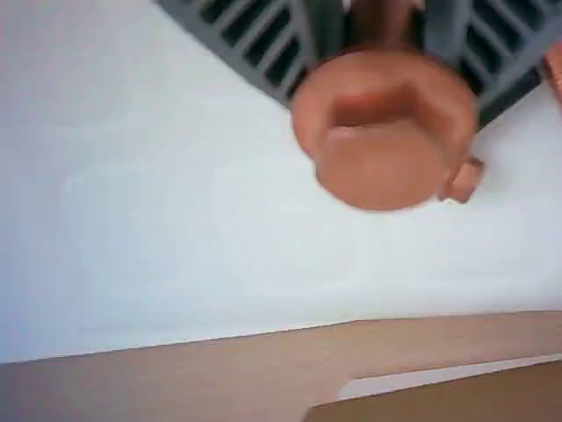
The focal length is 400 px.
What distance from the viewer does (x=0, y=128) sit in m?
0.264

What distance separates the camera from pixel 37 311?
22.9cm

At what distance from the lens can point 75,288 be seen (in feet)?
0.783

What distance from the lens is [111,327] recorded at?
0.233 metres

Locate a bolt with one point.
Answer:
(385, 131)

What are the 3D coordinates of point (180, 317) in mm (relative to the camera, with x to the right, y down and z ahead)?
(-61, 65, 242)

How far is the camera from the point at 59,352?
0.725 ft

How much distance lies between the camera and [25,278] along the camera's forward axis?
0.236 metres

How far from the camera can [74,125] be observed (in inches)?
10.39

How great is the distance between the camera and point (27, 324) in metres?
0.225
